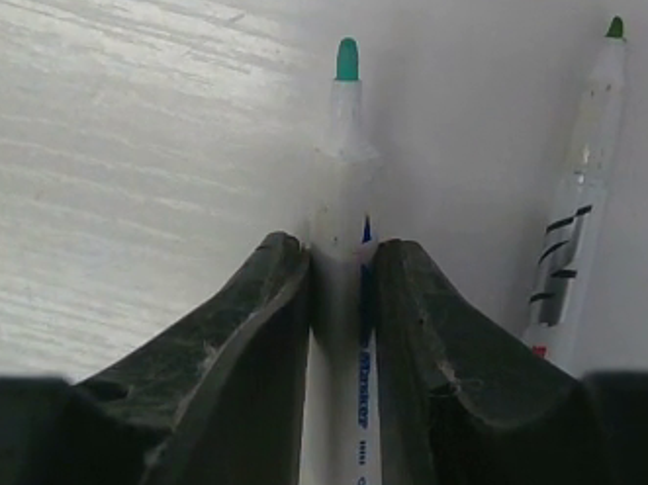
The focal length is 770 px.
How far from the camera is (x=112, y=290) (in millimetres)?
165

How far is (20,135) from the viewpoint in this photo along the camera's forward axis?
6.23 inches

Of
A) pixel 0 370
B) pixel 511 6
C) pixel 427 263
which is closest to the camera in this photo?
pixel 427 263

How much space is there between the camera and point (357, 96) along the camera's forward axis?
0.150 m

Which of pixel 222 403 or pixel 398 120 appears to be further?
pixel 398 120

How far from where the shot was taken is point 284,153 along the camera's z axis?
0.516 ft

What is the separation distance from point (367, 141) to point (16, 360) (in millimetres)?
88

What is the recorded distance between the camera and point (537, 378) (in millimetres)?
79

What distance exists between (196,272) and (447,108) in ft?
0.204

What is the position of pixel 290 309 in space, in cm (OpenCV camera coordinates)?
(-0.4, 0.9, 10.7)

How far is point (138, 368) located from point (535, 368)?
4.2 cm

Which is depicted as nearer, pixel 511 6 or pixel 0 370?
pixel 511 6

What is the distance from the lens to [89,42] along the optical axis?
0.504 ft

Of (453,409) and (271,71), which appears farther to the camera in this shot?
(271,71)

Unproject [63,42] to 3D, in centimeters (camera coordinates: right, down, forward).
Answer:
(-5.3, -4.1, 15.4)

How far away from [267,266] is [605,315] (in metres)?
0.080

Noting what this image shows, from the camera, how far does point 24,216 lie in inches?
6.37

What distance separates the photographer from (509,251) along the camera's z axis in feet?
0.524

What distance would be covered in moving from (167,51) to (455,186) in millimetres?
65

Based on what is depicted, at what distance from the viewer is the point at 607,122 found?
0.149 m

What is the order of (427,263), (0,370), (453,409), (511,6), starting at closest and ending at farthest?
(453,409), (427,263), (511,6), (0,370)

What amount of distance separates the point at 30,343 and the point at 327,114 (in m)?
0.080

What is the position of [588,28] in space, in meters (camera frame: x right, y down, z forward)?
(0.053, -0.043, 0.150)
